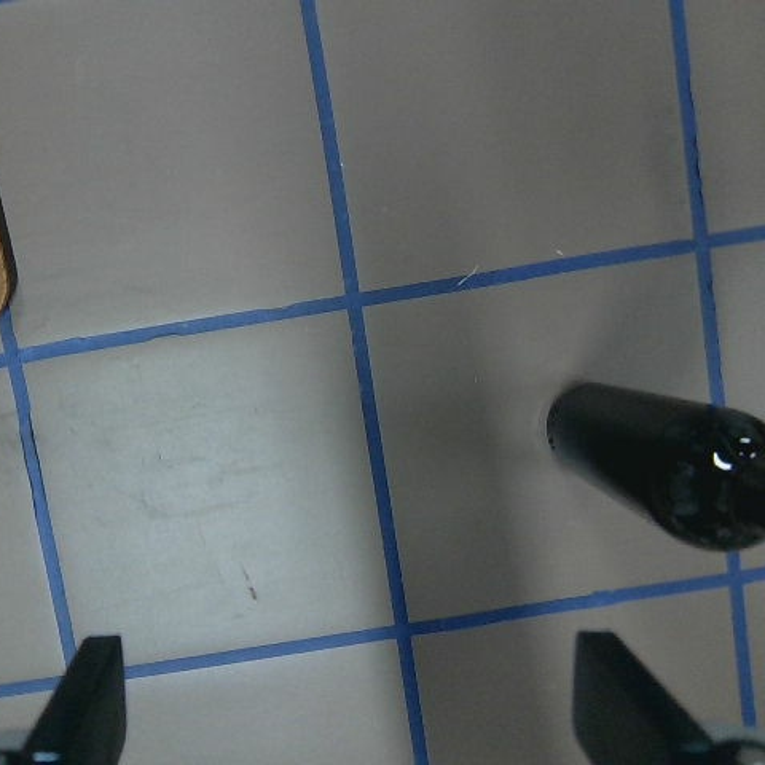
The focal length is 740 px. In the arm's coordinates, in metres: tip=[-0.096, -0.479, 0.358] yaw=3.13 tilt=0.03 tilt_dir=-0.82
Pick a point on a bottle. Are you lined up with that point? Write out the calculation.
Bottle: pixel (702, 469)
Going straight down, the gripper lands at: (314, 423)
Error right in the picture ~ 0.178 m
Error up in the picture ~ 0.000 m
Picture right, in the arm's axes = (cos(yaw), sin(yaw)) = (cos(3.13), sin(3.13)) = (-1.000, 0.012)
Picture up, in the arm's axes = (-sin(yaw), cos(yaw)) = (-0.012, -1.000)
Move = error right * picture right + error up * picture up = 0.178 * (-1.000, 0.012) + 0.000 * (-0.012, -1.000) = (-0.178, 0.002) m
Goal = tip + move = (-0.096, -0.479) + (-0.178, 0.002) = (-0.274, -0.477) m
Length of the move = sqrt((-0.178)**2 + 0.002**2) = 0.178 m
Lined up (within 0.02 m)? 0.178 >= 0.02, so no
